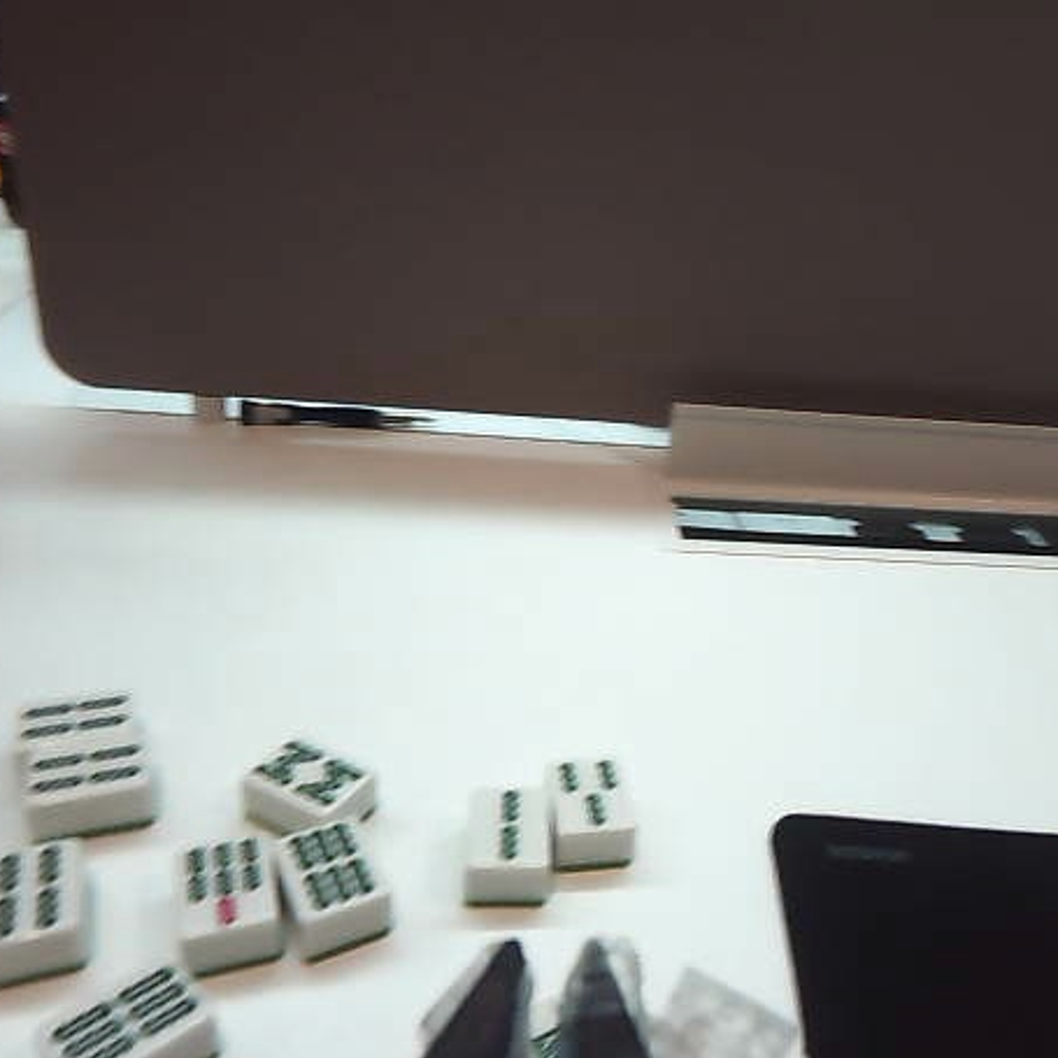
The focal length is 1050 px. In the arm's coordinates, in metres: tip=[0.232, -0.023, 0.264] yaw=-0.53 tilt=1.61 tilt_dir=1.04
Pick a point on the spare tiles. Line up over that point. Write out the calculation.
Spare tiles: pixel (219, 894)
Going straight down, the gripper lands: below the picture
Offset right in the picture ≈ -0.128 m
Offset up in the picture ≈ 0.213 m
Picture right, in the arm's axes = (cos(yaw), sin(yaw)) = (cos(-0.53), sin(-0.53)) = (0.863, -0.506)
Picture up, in the arm's axes = (-sin(yaw), cos(yaw)) = (0.506, 0.863)
Move = offset right × picture right + offset up × picture up = -0.128 × (0.863, -0.506) + 0.213 × (0.506, 0.863) = (-0.003, 0.249) m
Target = tip + move = (0.232, -0.023) + (-0.003, 0.249) = (0.229, 0.226) m
Distance to move = √((-0.003)² + 0.249²) = 0.249 m
Lined up to begin with (within 0.02 m)? 0.249 ≥ 0.02, so no
